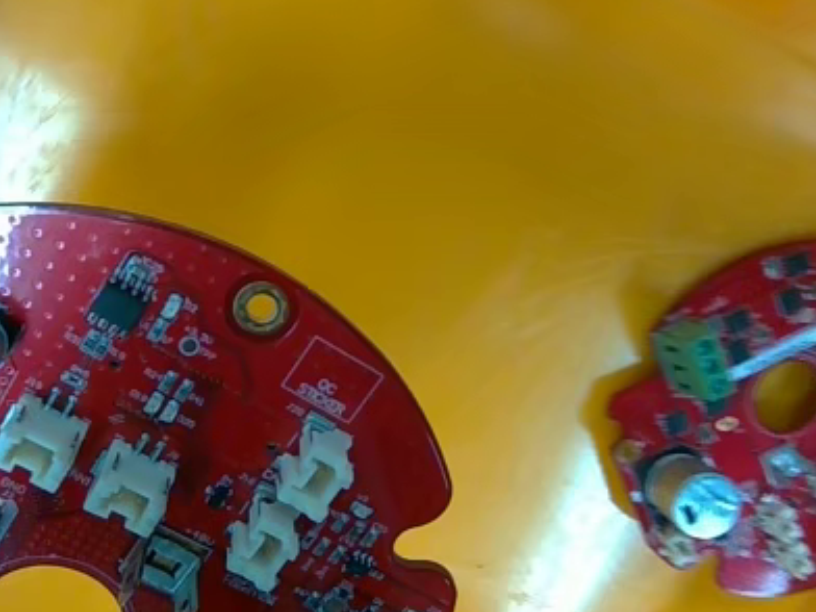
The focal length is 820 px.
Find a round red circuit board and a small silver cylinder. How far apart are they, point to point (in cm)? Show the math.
Round red circuit board: at (715, 359), depth ≈ 18.3 cm
Small silver cylinder: at (685, 492), depth ≈ 18.6 cm
Gap in the image plane ≈ 3.1 cm
Depth gap = 18.6 − 18.3 = 0.3 cm
Total distance = √(gap in the image plane² + depth gap²) = √(3.1² + 0.3²) = 3.1 cm
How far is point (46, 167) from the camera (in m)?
0.17
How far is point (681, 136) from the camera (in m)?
0.18
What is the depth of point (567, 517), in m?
0.21
